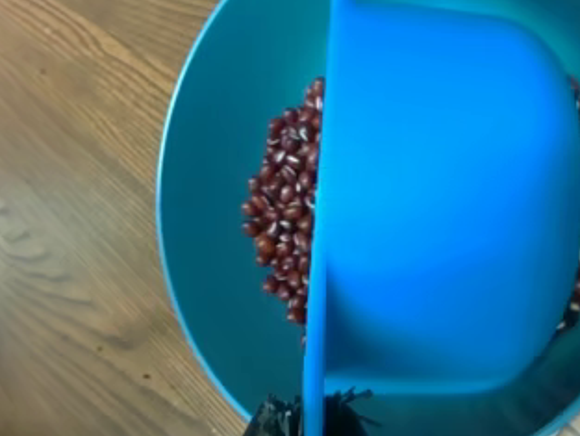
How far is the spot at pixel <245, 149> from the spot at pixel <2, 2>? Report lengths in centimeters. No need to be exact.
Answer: 37
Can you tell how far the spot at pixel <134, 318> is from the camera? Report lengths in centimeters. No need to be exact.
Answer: 39
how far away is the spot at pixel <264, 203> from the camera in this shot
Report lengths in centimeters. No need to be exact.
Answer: 24
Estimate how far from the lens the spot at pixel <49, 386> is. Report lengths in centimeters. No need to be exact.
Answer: 44
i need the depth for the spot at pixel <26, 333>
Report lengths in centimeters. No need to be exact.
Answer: 46
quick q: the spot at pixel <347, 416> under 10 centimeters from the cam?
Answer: Yes.
